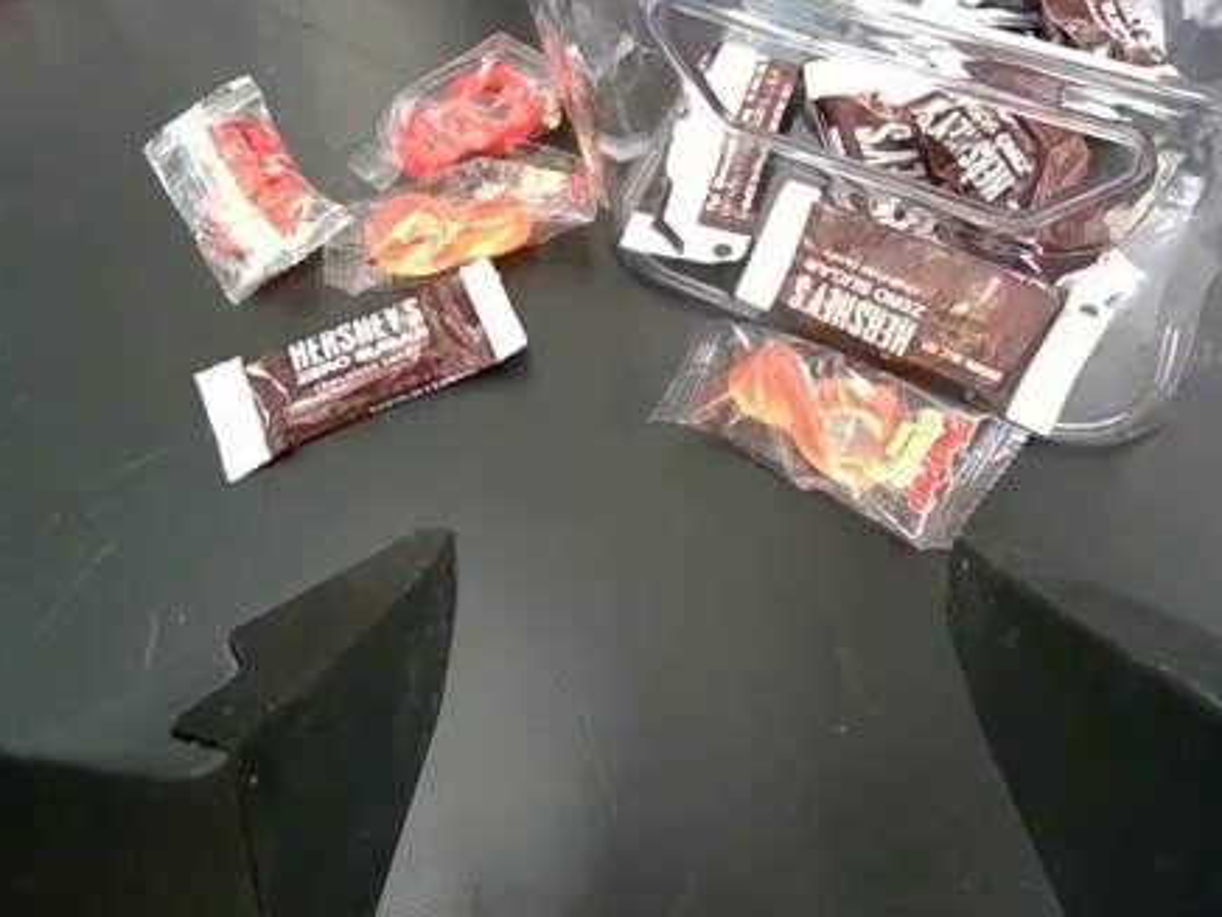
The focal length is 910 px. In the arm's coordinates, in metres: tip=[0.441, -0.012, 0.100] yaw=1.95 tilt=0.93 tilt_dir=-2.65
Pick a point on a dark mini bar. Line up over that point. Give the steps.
Dark mini bar: at (362, 368)
Spot straight below the gripper: (741, 749)
Gap right in the picture ≈ -0.085 m
Gap up in the picture ≈ 0.088 m
Picture right, in the arm's axes = (cos(yaw), sin(yaw)) = (cos(1.95), sin(1.95)) = (-0.370, 0.929)
Picture up, in the arm's axes = (-sin(yaw), cos(yaw)) = (-0.929, -0.370)
Move = gap right × picture right + gap up × picture up = -0.085 × (-0.370, 0.929) + 0.088 × (-0.929, -0.370) = (-0.050, -0.112) m
New position = tip + move = (0.441, -0.012) + (-0.050, -0.112) = (0.391, -0.124) m
Distance to move = √((-0.050)² + (-0.112)²) = 0.123 m
Lined up before the move (within 0.02 m)? 0.123 ≥ 0.02, so no
